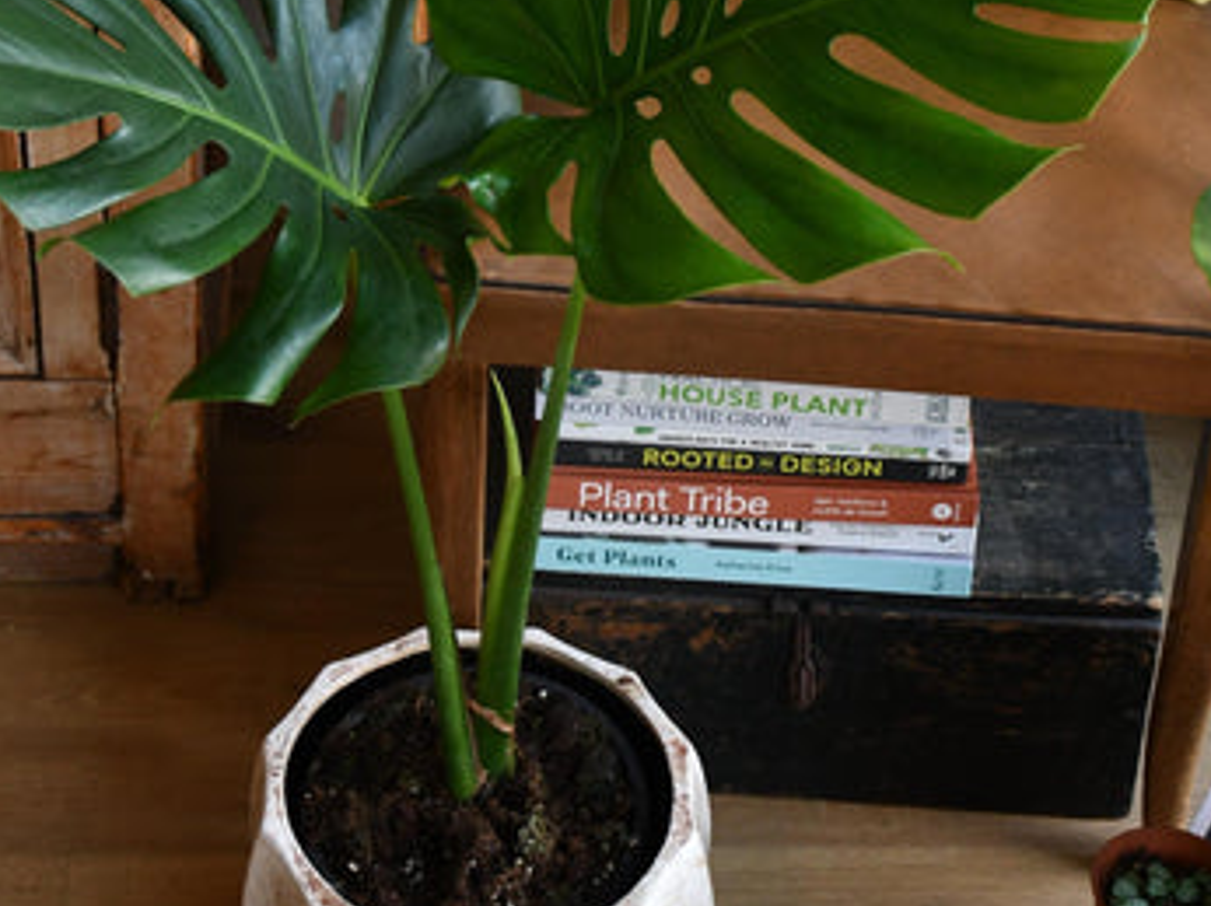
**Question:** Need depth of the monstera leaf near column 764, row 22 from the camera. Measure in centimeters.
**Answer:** 172

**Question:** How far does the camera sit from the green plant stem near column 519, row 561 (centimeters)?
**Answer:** 187

